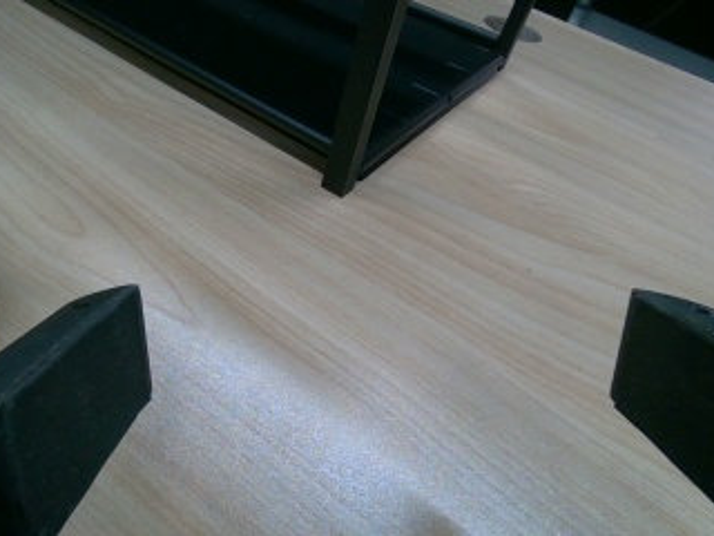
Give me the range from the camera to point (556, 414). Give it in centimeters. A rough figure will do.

Looks like 17 cm.

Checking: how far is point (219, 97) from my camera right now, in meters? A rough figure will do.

The depth is 0.25 m.

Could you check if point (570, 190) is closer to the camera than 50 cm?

yes

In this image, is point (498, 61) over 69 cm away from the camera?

no

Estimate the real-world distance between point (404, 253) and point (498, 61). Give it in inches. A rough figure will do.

Estimated: 9 in.

